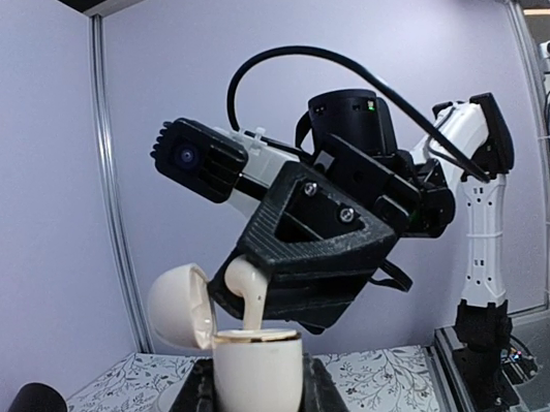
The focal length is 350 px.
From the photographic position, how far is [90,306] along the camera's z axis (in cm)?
72.0

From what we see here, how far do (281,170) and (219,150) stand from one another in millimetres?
46

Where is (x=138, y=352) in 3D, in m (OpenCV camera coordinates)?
(-0.365, 0.400, 0.849)

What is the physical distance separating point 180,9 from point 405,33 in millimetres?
539

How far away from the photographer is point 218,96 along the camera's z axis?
76.0cm

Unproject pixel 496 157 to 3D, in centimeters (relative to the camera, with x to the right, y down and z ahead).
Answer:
(30.6, -6.4, 41.8)

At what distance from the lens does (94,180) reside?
803 mm

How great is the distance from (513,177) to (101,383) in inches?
39.28

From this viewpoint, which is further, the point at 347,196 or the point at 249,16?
the point at 249,16

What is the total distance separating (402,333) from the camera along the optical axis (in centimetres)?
71.2

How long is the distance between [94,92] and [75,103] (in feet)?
0.271

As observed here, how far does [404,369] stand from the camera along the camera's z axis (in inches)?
22.91

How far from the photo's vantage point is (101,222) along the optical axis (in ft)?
2.650

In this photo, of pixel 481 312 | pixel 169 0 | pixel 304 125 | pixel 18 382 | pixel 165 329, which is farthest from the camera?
pixel 169 0

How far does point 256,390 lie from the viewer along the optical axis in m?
0.071

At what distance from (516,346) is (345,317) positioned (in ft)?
1.212

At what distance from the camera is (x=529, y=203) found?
623mm

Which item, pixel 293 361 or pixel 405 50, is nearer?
pixel 293 361

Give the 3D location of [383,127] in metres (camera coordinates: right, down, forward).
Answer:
(0.081, -0.058, 0.252)

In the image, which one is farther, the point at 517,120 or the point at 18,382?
the point at 517,120

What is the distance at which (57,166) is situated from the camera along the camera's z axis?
0.679 meters

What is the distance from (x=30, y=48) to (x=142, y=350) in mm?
810

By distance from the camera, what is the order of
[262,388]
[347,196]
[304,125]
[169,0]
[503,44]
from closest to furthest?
[262,388]
[347,196]
[304,125]
[503,44]
[169,0]
